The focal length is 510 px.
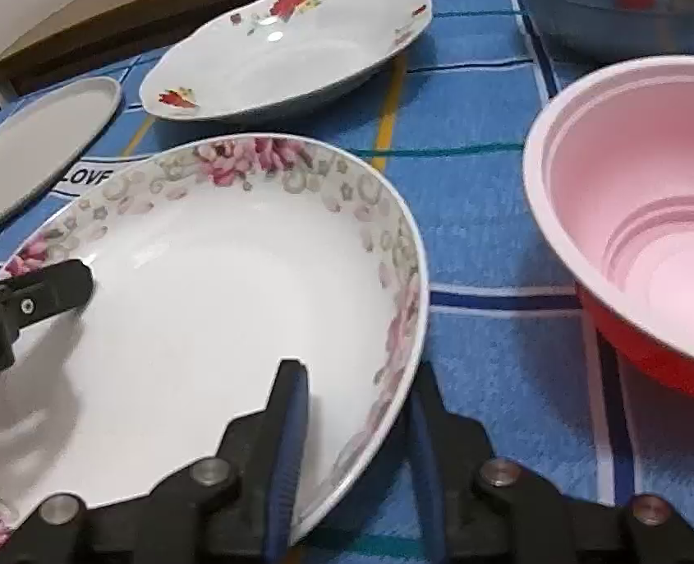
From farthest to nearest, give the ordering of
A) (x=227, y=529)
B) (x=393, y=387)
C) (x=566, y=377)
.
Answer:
(x=566, y=377)
(x=393, y=387)
(x=227, y=529)

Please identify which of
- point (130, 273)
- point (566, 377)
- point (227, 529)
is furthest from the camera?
point (130, 273)

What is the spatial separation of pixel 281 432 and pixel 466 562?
43 millimetres

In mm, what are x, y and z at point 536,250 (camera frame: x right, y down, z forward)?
(63, -10, 161)

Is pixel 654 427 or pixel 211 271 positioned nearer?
pixel 654 427

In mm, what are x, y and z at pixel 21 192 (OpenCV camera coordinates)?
(-216, -56, 282)

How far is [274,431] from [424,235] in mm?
102

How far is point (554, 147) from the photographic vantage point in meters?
0.122

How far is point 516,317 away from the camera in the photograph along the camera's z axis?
14.6 cm

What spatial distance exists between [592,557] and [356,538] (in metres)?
0.062

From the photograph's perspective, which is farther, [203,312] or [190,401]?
[203,312]

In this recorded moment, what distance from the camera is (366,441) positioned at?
9.9 cm

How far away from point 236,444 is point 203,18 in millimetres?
438

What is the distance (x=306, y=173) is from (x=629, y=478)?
0.469 feet

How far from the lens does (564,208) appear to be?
0.122 meters

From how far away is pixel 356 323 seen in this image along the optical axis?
0.476 feet

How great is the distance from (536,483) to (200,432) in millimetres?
97

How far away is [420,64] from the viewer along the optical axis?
26.0 cm

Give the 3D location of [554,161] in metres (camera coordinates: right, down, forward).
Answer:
(0.054, -0.031, 0.121)

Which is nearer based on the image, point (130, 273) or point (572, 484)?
point (572, 484)

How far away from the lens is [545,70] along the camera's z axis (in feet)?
0.754

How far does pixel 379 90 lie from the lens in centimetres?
24.7

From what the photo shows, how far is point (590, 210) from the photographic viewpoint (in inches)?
5.37
